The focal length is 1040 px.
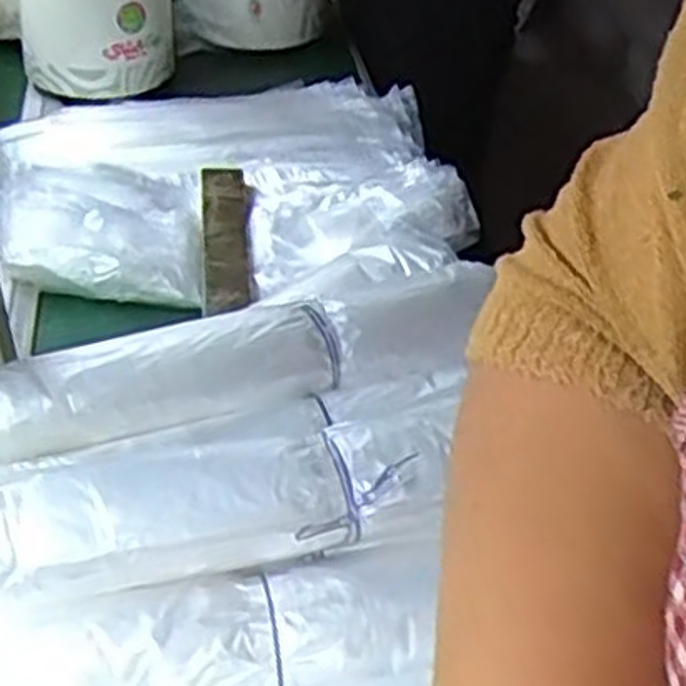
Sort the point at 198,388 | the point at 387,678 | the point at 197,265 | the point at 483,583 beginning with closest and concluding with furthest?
the point at 483,583, the point at 387,678, the point at 198,388, the point at 197,265

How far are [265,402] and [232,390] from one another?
0.024 meters

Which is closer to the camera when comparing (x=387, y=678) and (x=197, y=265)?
(x=387, y=678)

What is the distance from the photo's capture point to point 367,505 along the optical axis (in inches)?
22.00

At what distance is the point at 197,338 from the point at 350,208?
0.287m

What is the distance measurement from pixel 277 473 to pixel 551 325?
0.854 feet

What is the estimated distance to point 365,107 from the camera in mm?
1093

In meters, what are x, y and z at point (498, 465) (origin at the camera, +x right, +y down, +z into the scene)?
(0.048, 0.037, 0.322)

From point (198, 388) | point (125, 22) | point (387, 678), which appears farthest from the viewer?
point (125, 22)

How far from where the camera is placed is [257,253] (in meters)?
0.852

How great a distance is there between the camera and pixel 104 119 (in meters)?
1.048

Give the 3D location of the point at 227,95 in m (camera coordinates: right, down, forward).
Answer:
(-0.126, -0.269, 1.119)

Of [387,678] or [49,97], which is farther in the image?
[49,97]

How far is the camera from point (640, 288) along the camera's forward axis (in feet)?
1.024

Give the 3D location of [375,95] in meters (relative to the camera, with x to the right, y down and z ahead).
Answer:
(0.035, -0.265, 1.107)

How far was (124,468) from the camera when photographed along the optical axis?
0.554m

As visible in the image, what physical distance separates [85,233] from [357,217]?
222 mm

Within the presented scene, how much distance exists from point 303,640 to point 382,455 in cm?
10.8

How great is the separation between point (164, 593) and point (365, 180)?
0.488 meters

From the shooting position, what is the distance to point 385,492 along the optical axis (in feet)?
1.839

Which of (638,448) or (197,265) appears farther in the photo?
(197,265)

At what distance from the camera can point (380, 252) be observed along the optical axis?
809 millimetres

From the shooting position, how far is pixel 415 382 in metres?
0.675
